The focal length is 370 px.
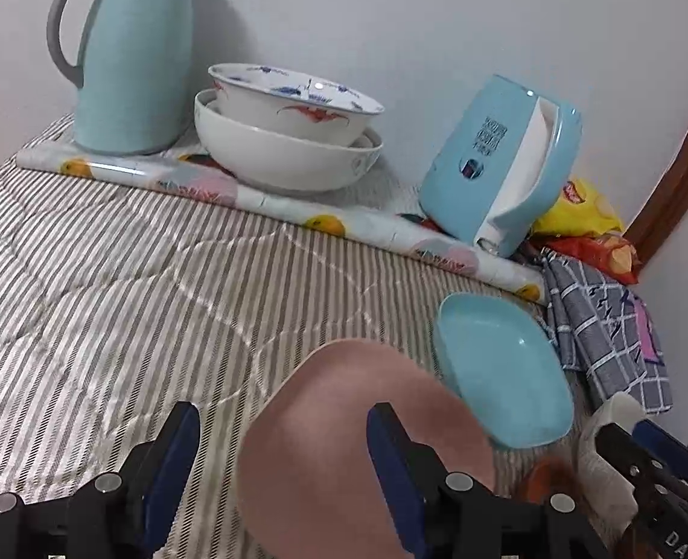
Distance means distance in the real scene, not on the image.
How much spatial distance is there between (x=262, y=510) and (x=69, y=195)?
31.0 cm

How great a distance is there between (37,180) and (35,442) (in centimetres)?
26.7

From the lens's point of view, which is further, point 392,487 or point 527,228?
point 527,228

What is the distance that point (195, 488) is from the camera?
160mm

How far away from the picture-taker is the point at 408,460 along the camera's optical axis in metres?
0.085

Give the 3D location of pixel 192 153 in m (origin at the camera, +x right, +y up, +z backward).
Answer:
(-0.163, 0.145, -0.372)

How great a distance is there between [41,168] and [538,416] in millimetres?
524

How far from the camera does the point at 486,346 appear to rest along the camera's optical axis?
0.309 metres

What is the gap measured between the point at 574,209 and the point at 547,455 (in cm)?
34.7

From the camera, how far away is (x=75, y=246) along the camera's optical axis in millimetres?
232

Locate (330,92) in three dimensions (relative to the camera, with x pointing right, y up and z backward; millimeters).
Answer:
(-9, 225, -406)

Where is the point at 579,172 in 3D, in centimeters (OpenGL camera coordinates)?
(40.0, 18.6, -51.5)

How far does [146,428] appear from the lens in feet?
0.559

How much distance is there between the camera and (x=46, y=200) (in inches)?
9.91

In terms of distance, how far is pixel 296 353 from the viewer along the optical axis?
0.244m

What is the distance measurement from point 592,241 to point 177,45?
566 millimetres

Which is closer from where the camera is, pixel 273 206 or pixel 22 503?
pixel 22 503

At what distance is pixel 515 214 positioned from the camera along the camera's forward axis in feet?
1.108

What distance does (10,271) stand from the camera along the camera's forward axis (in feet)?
0.636

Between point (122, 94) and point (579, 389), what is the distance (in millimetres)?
566

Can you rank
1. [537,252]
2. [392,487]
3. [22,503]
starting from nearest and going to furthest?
[22,503] < [392,487] < [537,252]

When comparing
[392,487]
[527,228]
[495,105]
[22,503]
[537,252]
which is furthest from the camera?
[537,252]

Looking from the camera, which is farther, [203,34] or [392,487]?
[203,34]
